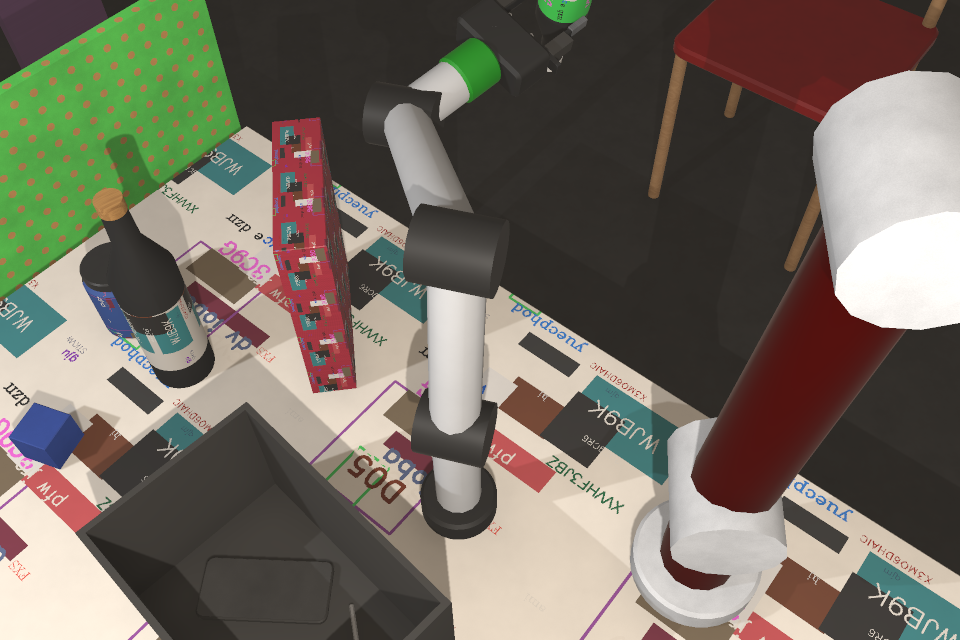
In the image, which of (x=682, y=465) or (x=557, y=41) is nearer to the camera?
(x=682, y=465)

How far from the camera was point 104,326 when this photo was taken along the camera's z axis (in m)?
1.228

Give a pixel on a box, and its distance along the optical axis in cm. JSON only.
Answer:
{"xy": [312, 253], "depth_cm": 95.6}

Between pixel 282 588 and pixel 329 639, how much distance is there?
76 mm

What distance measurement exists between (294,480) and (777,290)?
4.916ft

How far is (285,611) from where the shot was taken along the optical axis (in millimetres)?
992

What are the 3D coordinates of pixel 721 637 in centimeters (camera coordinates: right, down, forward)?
(25.4, 33.4, 98.4)

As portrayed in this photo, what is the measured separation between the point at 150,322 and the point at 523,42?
51.9 centimetres

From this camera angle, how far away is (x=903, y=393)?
2.007m

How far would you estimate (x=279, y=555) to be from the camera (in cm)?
103.7

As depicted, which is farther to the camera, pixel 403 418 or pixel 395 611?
pixel 403 418

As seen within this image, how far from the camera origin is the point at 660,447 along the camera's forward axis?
3.665 ft

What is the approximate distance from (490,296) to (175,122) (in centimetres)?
83.2

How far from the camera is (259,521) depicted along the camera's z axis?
3.482 ft

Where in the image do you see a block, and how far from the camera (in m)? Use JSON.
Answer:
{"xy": [46, 435], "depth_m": 1.075}

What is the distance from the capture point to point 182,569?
3.374 feet

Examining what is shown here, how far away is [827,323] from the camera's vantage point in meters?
0.610

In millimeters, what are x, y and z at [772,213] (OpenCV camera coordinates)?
(724, -264, 2317)

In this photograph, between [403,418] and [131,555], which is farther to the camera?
[403,418]
